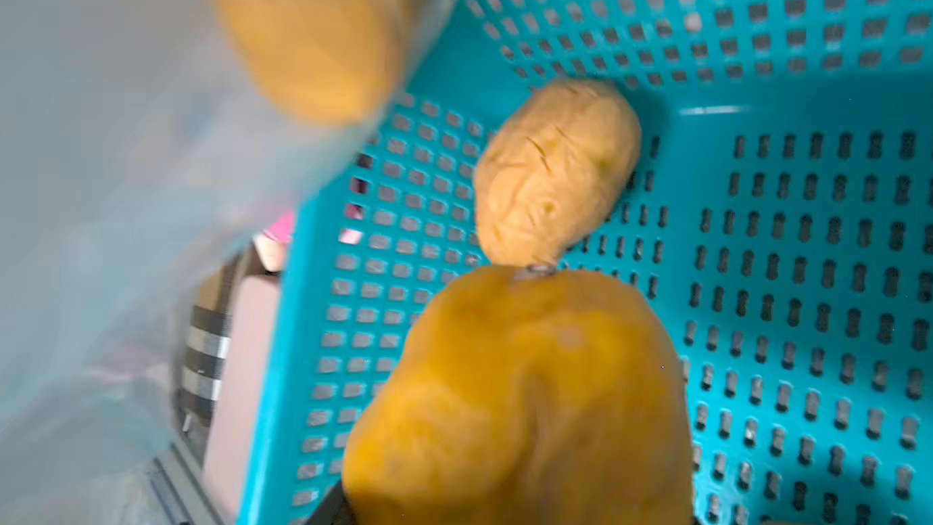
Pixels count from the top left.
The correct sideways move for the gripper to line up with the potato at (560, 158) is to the right.
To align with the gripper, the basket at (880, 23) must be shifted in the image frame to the left.
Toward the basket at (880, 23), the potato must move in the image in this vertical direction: up.
